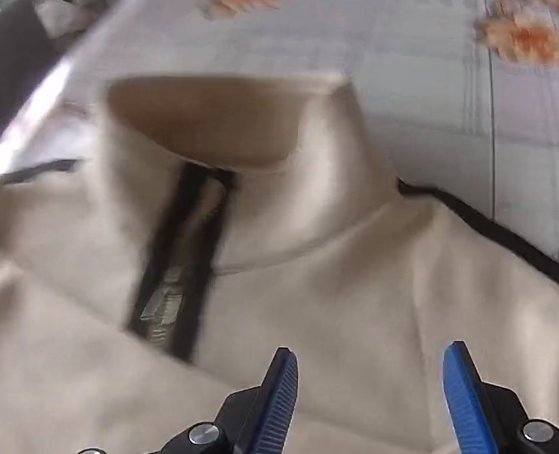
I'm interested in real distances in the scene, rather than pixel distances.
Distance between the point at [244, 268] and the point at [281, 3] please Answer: 28.6 cm
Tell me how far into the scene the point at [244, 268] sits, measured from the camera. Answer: 20.0 cm
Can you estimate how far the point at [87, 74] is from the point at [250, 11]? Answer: 17.0 cm
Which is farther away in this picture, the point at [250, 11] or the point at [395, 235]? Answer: the point at [250, 11]
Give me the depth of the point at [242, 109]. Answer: 22.0 cm
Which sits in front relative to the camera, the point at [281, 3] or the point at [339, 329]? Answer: the point at [339, 329]
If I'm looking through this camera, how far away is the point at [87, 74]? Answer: 35.1 cm
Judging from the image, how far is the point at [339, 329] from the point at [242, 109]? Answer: 12.9 cm
